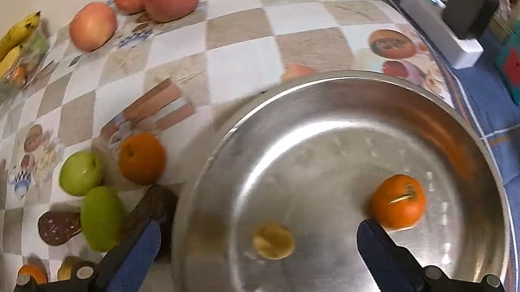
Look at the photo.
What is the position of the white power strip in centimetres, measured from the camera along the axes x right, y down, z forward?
20.2, -13.8, 18.3
